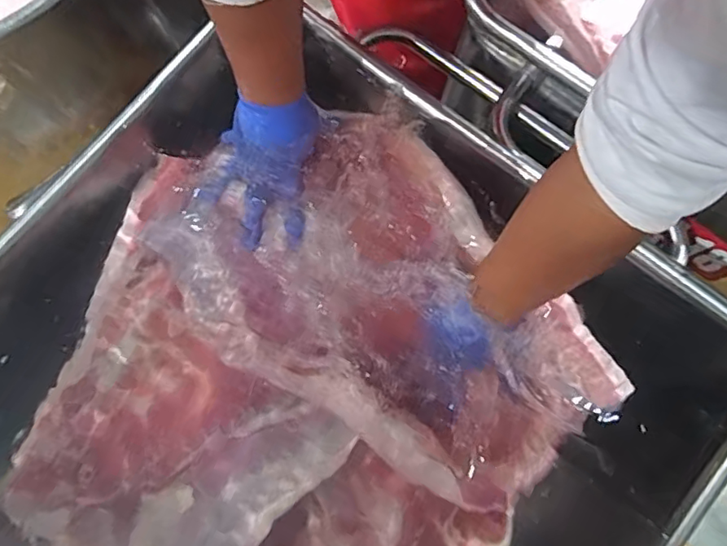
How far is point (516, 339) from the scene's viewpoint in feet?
1.65

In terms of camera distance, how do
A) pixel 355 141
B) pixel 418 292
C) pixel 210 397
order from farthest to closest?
pixel 210 397 → pixel 355 141 → pixel 418 292

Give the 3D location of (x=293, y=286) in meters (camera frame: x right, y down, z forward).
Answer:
(-0.070, 0.013, 0.541)

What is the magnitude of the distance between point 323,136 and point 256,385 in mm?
287

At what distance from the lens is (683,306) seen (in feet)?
1.98

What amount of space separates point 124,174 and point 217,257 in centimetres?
13.7

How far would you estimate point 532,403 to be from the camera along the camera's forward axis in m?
0.53

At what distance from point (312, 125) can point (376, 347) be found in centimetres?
24.0

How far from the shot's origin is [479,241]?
1.796ft

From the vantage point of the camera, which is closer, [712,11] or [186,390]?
[712,11]

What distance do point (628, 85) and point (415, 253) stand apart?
264mm

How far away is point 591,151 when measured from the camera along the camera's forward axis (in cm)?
33.1

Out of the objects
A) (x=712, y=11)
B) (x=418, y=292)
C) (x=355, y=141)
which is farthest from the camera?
(x=355, y=141)

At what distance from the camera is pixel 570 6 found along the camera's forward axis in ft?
1.94

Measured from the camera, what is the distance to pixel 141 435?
0.62 meters

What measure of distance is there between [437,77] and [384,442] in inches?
18.09

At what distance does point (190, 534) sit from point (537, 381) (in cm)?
45.5

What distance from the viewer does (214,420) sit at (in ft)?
2.03

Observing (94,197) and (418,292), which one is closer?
(418,292)

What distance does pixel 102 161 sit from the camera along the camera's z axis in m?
0.57

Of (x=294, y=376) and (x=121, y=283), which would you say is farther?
(x=121, y=283)

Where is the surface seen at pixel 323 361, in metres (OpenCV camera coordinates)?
(-0.041, 0.090, 0.559)

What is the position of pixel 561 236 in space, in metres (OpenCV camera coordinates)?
(0.145, -0.027, 0.406)
